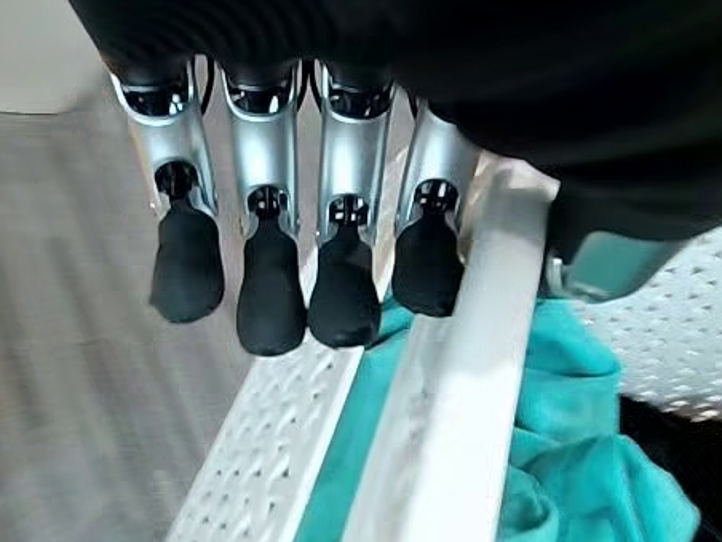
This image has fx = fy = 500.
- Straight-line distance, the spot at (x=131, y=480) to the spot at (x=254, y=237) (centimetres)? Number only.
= 66.7
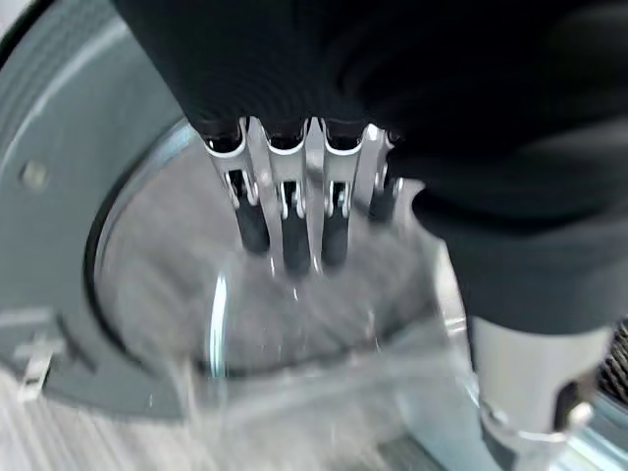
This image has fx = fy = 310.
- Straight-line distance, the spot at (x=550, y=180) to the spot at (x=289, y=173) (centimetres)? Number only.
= 11.1
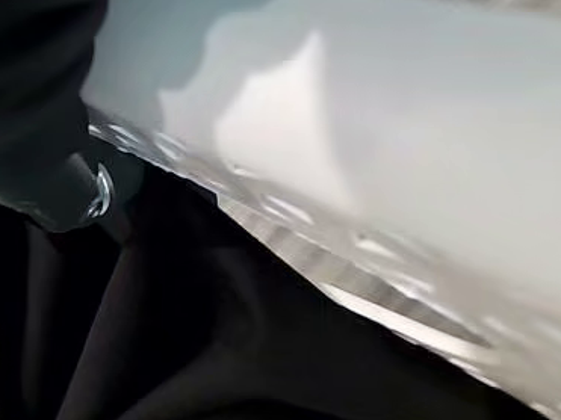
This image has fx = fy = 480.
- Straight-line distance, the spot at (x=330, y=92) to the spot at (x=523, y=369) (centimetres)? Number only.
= 5.0
